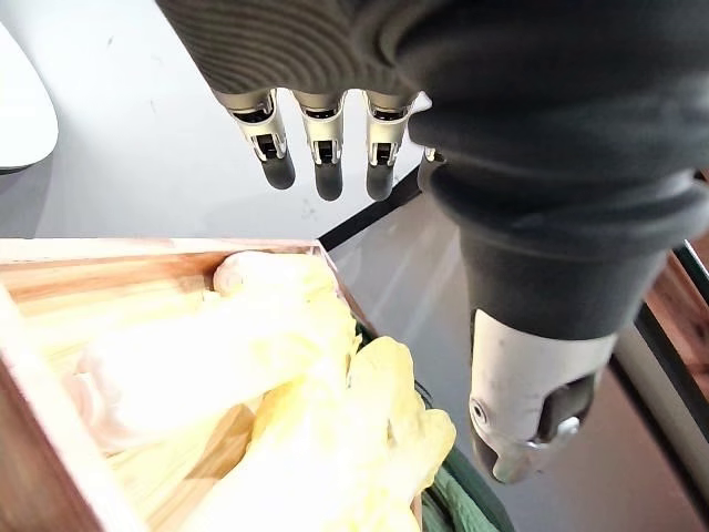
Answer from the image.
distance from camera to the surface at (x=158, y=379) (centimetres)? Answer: 7.0cm
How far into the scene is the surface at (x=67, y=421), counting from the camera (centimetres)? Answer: 5.7cm
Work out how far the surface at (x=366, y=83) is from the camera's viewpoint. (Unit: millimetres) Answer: 81mm
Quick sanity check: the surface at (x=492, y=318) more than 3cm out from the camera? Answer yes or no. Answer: Yes
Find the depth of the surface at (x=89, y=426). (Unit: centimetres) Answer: 6.2cm
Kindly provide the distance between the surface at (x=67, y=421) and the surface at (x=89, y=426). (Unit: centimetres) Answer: 0.6cm
